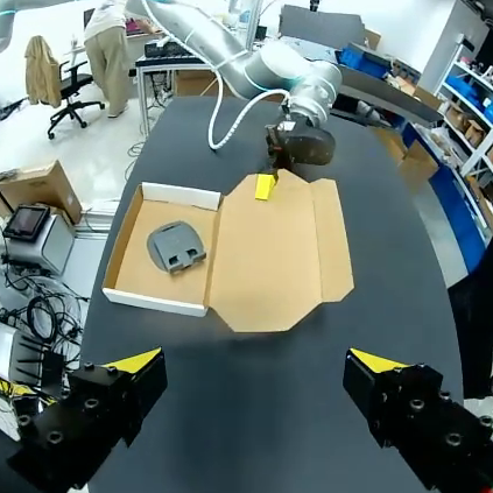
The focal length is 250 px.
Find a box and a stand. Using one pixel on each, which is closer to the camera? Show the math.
Box: pixel (279, 251), depth ≈ 31.4 cm
Stand: pixel (177, 244), depth ≈ 35.5 cm
Comparison: 31.4 < 35.5
Closer to the camera: box
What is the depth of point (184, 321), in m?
0.32
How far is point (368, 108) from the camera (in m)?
2.16
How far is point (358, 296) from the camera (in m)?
0.39
